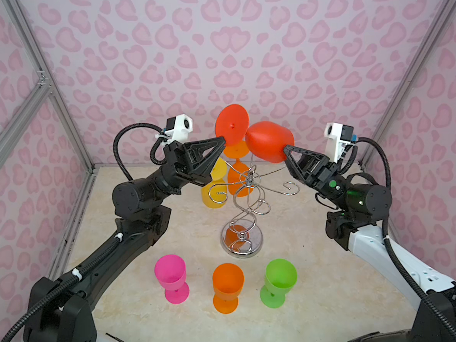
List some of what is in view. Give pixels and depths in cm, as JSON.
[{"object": "green wine glass", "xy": [281, 277], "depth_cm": 80.7}, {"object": "pink wine glass", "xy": [170, 270], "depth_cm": 79.2}, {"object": "chrome wire glass rack", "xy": [242, 237], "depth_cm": 98.4}]
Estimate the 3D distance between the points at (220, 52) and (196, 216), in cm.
56.0
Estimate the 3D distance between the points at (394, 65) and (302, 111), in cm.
31.6
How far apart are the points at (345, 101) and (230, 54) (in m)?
0.457
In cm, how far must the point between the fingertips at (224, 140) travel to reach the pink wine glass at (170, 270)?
43.4
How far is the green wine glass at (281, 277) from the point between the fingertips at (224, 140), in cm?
47.0
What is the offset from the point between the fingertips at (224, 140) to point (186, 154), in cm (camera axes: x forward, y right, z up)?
1.1, -7.1, -2.4
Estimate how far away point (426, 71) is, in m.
0.908
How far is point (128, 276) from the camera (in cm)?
91.9
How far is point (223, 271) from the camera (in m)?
0.757
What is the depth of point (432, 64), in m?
0.880
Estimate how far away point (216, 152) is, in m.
0.521
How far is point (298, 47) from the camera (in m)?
0.902
